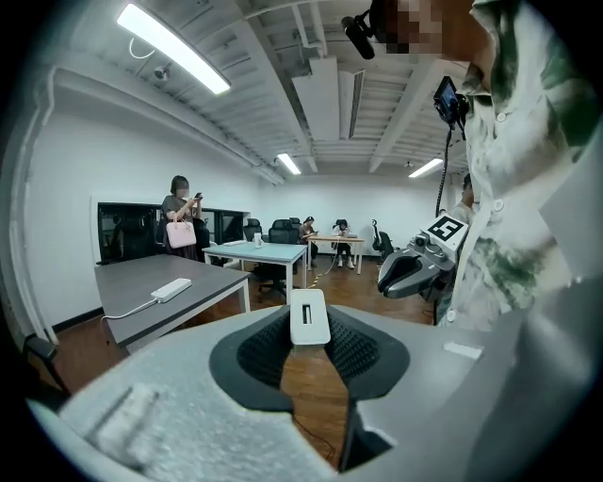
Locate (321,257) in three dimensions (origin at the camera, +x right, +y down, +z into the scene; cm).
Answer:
(56.8, 55.6, 416.3)

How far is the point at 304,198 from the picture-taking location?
445.3 centimetres

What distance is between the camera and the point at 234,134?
7.532ft

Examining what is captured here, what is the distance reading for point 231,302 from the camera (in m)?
1.76

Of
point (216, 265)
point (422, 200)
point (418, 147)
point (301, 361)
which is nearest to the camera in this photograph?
point (301, 361)

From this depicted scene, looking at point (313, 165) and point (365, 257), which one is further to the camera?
point (365, 257)

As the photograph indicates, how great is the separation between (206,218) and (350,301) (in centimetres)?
319.2

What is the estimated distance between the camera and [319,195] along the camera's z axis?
14.258ft

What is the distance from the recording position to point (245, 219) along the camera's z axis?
419.5 centimetres

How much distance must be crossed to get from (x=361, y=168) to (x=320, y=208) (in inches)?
71.27

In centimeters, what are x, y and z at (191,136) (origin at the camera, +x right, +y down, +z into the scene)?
(-152.5, -141.9, 138.8)

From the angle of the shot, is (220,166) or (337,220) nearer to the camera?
(220,166)

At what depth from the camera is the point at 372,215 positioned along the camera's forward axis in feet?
13.22

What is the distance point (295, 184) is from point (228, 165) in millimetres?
2187

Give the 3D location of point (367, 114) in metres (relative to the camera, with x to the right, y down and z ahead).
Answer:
(1.074, -2.056, 1.759)

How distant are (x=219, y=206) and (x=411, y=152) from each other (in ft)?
15.69

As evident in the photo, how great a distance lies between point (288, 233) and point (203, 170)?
212.0 cm

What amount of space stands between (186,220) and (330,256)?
3.74 metres

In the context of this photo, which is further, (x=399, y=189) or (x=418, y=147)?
(x=399, y=189)

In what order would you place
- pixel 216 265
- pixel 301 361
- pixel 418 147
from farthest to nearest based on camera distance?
pixel 418 147, pixel 216 265, pixel 301 361

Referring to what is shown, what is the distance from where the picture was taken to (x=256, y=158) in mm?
2871

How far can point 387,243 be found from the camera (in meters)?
2.43

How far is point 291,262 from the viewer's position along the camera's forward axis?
1.28m
